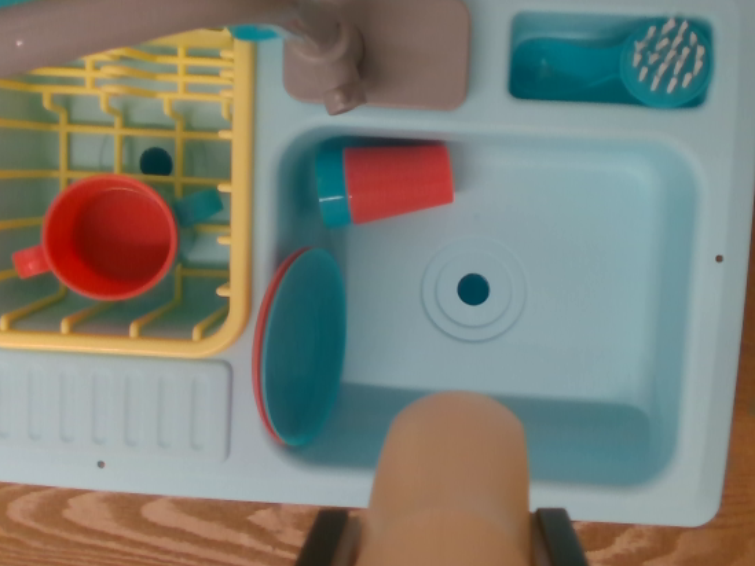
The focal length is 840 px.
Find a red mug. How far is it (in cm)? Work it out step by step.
Pixel: (110, 231)
Edges: (83, 295), (117, 174)
Apparent span = √((117 − 83)² + (295 − 174)²) = 126 px
Physical span ≈ 5.9 cm
Distance from the camera = focal length × physical span / apparent span = 840 × 5.9 / 126 = 39.3 cm
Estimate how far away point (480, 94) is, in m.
0.39
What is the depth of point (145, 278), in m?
0.42
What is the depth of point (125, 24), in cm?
23.2
